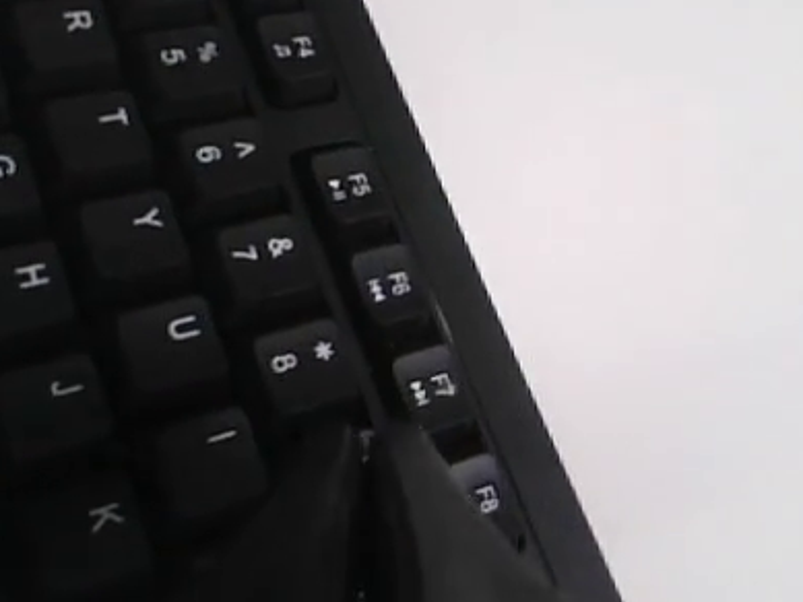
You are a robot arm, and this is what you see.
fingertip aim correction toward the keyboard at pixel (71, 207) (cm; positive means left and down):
4.5, -2.6
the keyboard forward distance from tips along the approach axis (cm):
5.4
